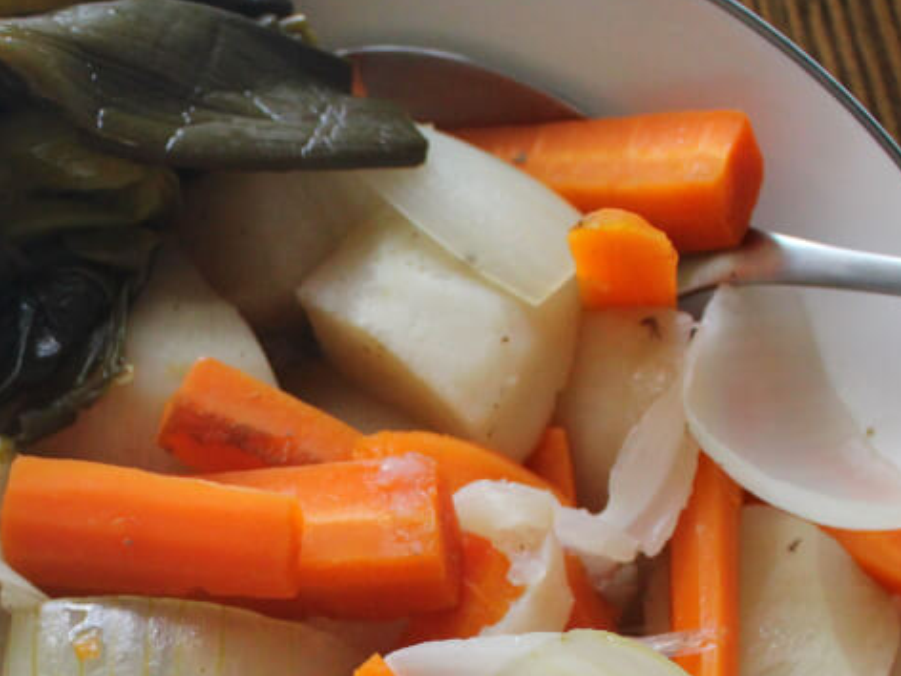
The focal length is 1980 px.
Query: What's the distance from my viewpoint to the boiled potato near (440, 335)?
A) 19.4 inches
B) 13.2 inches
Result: B)
